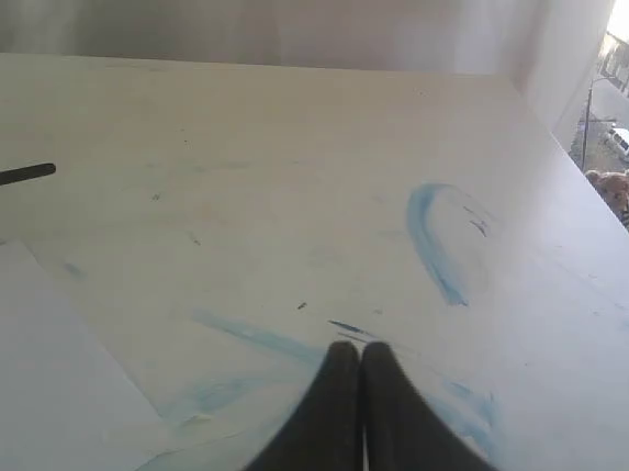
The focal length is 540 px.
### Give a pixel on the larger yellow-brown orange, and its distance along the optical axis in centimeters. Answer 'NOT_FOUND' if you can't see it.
NOT_FOUND

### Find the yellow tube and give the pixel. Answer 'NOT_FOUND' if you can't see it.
NOT_FOUND

